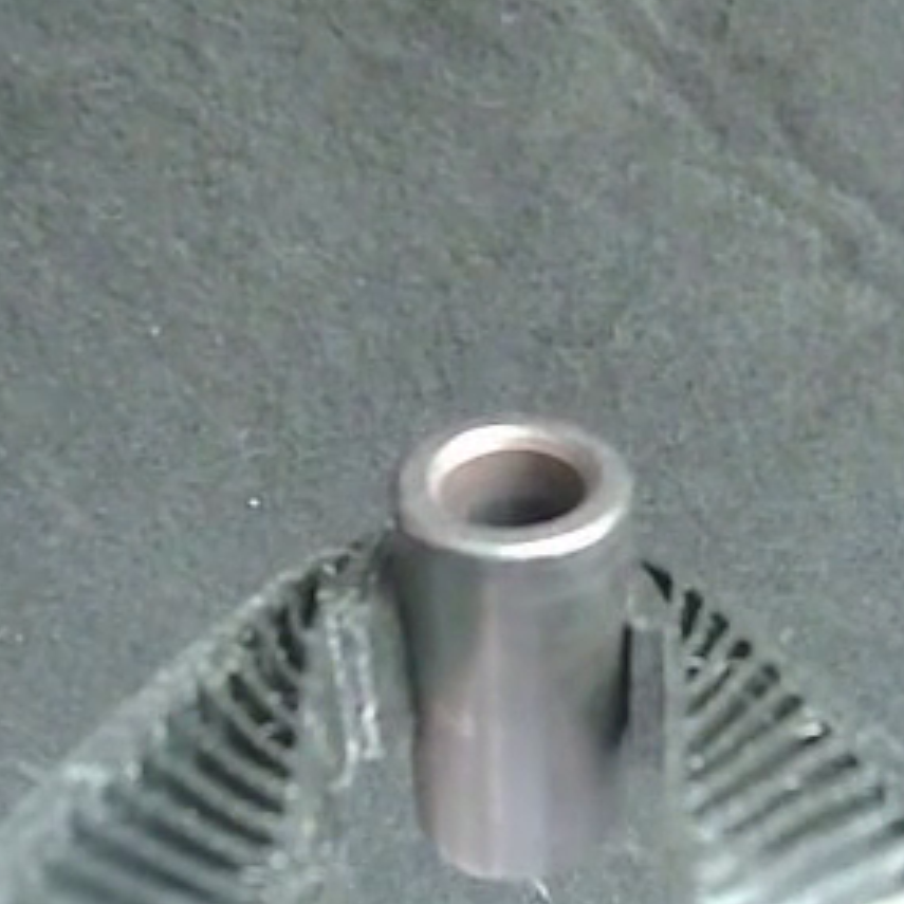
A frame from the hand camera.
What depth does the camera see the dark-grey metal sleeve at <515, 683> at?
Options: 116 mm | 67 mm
116 mm
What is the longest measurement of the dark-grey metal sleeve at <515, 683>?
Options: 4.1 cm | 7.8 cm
4.1 cm
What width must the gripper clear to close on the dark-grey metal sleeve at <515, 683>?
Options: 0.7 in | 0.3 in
0.7 in
